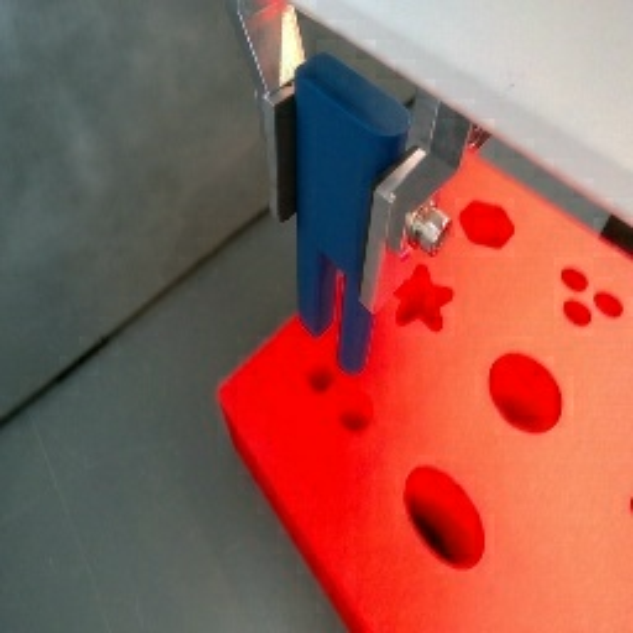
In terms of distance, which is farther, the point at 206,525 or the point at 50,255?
the point at 50,255

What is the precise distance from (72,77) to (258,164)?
0.456ft

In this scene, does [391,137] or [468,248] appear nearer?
[391,137]

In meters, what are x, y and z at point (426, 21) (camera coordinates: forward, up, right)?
(0.073, 0.042, 0.022)

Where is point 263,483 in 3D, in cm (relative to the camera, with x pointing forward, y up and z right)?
(20.7, -6.6, -2.5)

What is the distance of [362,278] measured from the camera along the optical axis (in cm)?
13.4

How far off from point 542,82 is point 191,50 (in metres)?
0.301

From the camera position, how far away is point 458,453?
18.1 centimetres

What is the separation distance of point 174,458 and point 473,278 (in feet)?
0.657

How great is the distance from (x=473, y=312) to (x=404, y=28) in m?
0.168

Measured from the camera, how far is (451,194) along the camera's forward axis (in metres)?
0.270

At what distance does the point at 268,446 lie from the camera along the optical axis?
18.7 centimetres

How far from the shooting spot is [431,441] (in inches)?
7.27

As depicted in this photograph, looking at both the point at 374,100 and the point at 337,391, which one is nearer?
the point at 374,100

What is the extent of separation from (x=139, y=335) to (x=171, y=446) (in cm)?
7.6

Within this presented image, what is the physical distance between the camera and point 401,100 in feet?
1.329

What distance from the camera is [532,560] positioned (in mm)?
159

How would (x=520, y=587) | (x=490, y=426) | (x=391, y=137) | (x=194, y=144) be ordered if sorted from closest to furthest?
(x=391, y=137)
(x=520, y=587)
(x=490, y=426)
(x=194, y=144)

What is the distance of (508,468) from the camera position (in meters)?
0.177

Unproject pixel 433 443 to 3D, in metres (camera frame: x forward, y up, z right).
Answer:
(0.184, -0.045, 0.060)

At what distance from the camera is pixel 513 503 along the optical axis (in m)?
0.170

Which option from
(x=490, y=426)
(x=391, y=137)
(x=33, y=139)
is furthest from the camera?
(x=33, y=139)

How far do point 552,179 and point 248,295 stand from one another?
289 millimetres
